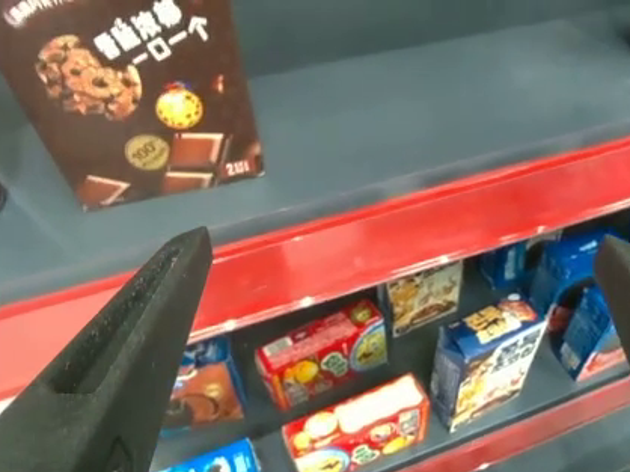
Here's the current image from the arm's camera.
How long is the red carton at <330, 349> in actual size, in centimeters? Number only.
15.7

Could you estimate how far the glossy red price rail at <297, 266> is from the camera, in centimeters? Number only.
25.6

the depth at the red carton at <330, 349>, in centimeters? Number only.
59.6

